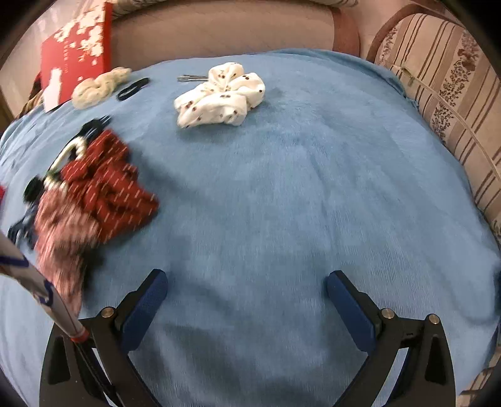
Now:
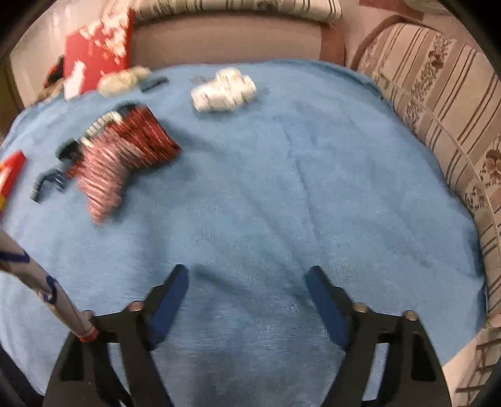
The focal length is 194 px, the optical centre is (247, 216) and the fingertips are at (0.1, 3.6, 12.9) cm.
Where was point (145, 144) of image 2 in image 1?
[102, 201]
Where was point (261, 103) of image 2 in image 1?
[273, 110]
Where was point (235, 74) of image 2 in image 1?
[236, 71]
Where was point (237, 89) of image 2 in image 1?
[239, 93]
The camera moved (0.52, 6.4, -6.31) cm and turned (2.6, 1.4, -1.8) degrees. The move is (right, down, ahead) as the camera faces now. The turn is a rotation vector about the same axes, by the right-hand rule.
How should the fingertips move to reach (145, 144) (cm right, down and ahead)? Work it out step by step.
Match in image 1: (102, 201)
Lens distortion: too large to triangulate
Depth by eye: about 15.9 cm
Right of the camera: about -9.9 cm
Down from the camera: about -7.0 cm
From the fingertips = (right, down, depth) - fingertips = (-9.9, -7.0, 15.9) - (0.1, 3.6, 12.9) = (-10.0, -10.6, 3.0) cm
Between the fingers? no
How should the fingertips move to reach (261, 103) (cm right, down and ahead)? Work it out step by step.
Match in image 1: (273, 110)
Lens distortion: too large to triangulate
Depth by eye: about 24.4 cm
Right of the camera: about 2.0 cm
Down from the camera: about -16.2 cm
From the fingertips = (right, down, depth) - fingertips = (2.0, -16.2, 24.4) - (0.1, 3.6, 12.9) = (1.9, -19.8, 11.5) cm
Between the fingers? no
